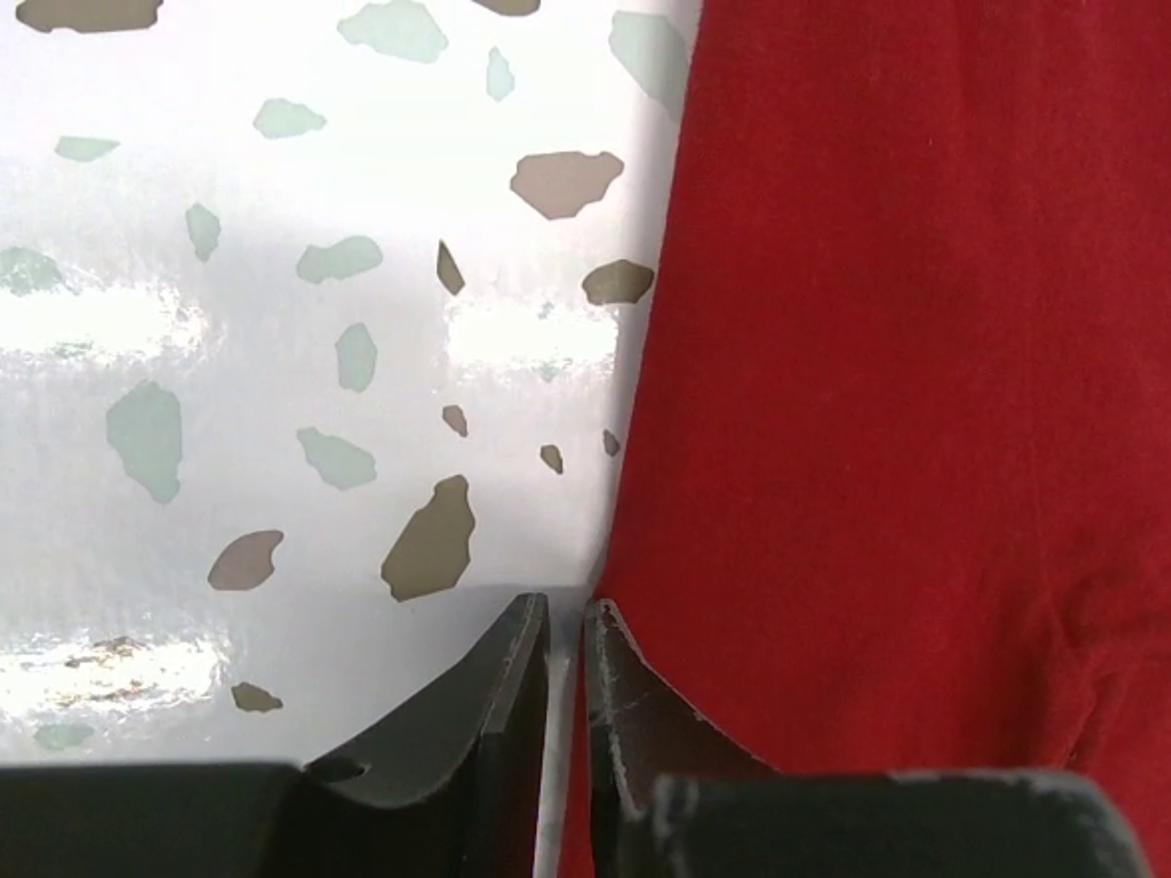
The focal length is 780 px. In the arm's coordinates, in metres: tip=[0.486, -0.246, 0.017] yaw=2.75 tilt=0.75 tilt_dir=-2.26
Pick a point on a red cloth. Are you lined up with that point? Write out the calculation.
Red cloth: pixel (924, 527)
Where the gripper would land if it went straight down: (558, 606)
Error right in the picture ~ 0.079 m
Error up in the picture ~ 0.013 m
Picture right, in the arm's axes = (cos(yaw), sin(yaw)) = (cos(2.75), sin(2.75)) = (-0.924, 0.382)
Picture up, in the arm's axes = (-sin(yaw), cos(yaw)) = (-0.382, -0.924)
Move = error right * picture right + error up * picture up = 0.079 * (-0.924, 0.382) + 0.013 * (-0.382, -0.924) = (-0.078, 0.018) m
Goal = tip + move = (0.486, -0.246) + (-0.078, 0.018) = (0.408, -0.228) m
Distance to move = sqrt((-0.078)**2 + 0.018**2) = 0.080 m
Lined up (within 0.02 m)? 0.080 >= 0.02, so no
